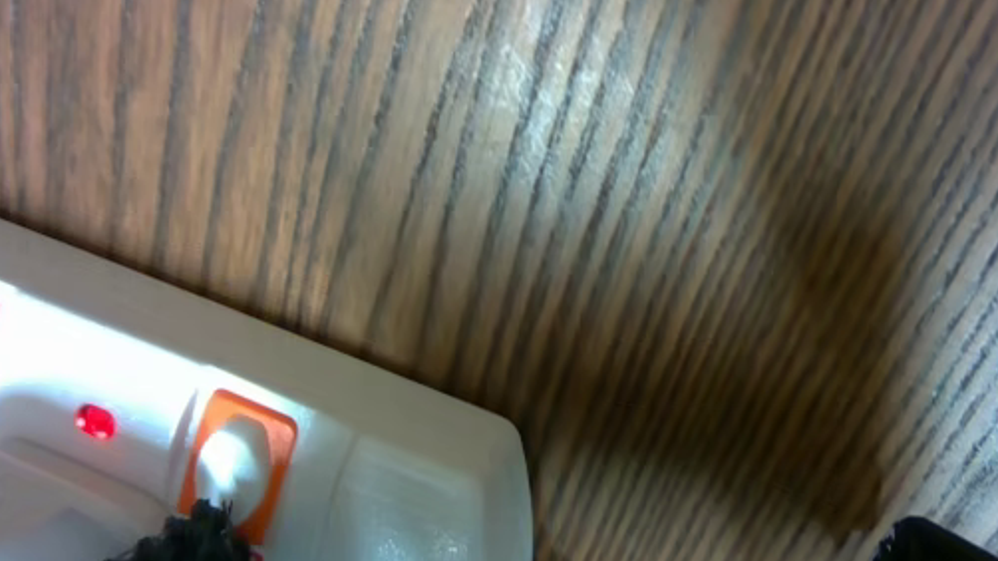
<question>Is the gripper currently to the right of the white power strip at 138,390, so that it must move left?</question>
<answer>yes</answer>
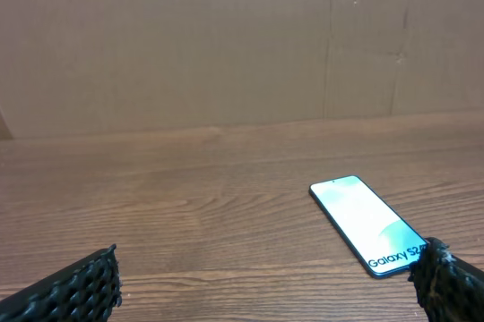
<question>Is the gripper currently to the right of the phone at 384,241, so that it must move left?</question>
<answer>no</answer>
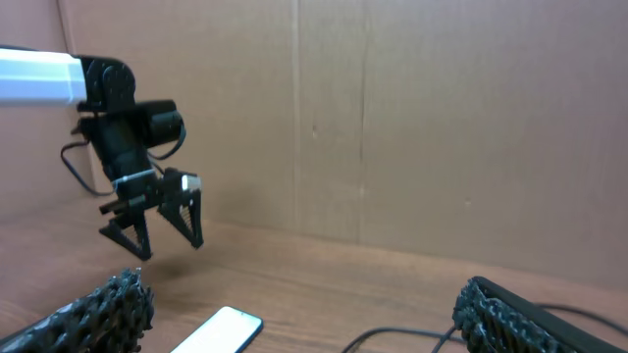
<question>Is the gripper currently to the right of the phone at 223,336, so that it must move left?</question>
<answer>yes</answer>
